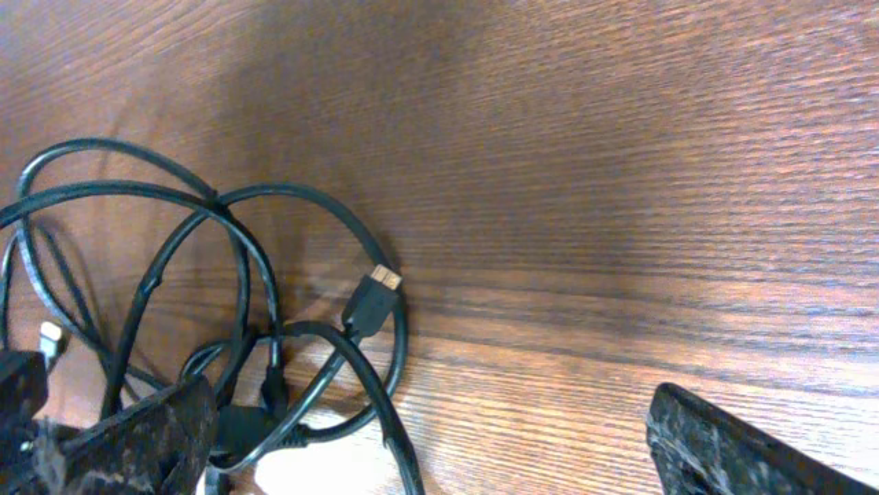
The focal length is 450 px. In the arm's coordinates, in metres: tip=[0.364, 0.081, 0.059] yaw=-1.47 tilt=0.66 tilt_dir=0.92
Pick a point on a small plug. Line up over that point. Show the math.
Small plug: pixel (52, 343)
Where the gripper would land: (534, 346)
Gap right in the picture ≈ -0.392 m
Gap up in the picture ≈ -0.044 m
Picture right, in the arm's axes = (cos(yaw), sin(yaw)) = (cos(-1.47), sin(-1.47)) = (0.101, -0.995)
Picture up, in the arm's axes = (-sin(yaw), cos(yaw)) = (0.995, 0.101)
Move = gap right · picture right + gap up · picture up = -0.392 · (0.101, -0.995) + (-0.044) · (0.995, 0.101) = (-0.083, 0.386) m
New position = tip + move = (0.364, 0.081) + (-0.083, 0.386) = (0.281, 0.467) m
Length of the move = √((-0.083)² + 0.386²) = 0.395 m
Lined up already (within 0.02 m)? 0.395 ≥ 0.02, so no
